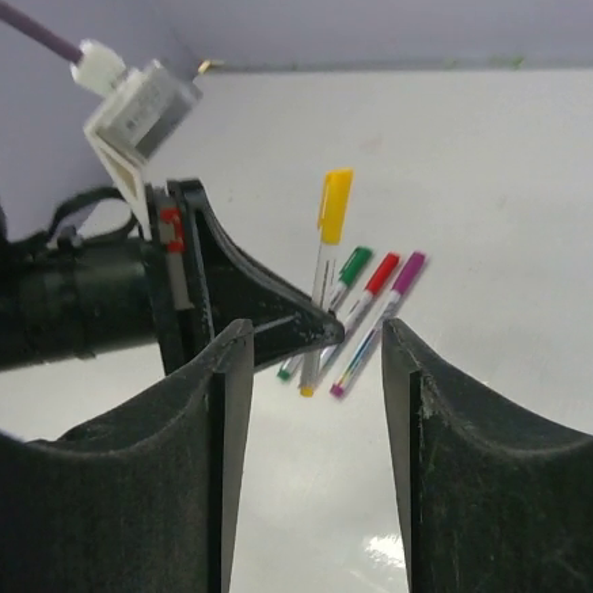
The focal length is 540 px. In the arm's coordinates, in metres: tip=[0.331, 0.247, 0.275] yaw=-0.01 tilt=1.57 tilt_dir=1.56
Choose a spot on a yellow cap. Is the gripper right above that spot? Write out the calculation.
Yellow cap: pixel (337, 179)
Where the gripper would land: (485, 532)
Gap right in the picture ≈ -0.014 m
Gap up in the picture ≈ 0.129 m
Picture right, in the arm's axes = (cos(yaw), sin(yaw)) = (cos(-0.01), sin(-0.01)) = (1.000, -0.010)
Picture up, in the arm's axes = (-sin(yaw), cos(yaw)) = (0.010, 1.000)
Move = gap right · picture right + gap up · picture up = -0.014 · (1.000, -0.010) + 0.129 · (0.010, 1.000) = (-0.013, 0.129) m
New position = tip + move = (0.331, 0.247) + (-0.013, 0.129) = (0.318, 0.376) m
Length of the move = √((-0.013)² + 0.129²) = 0.130 m
Lined up (within 0.02 m)? 0.130 ≥ 0.02, so no
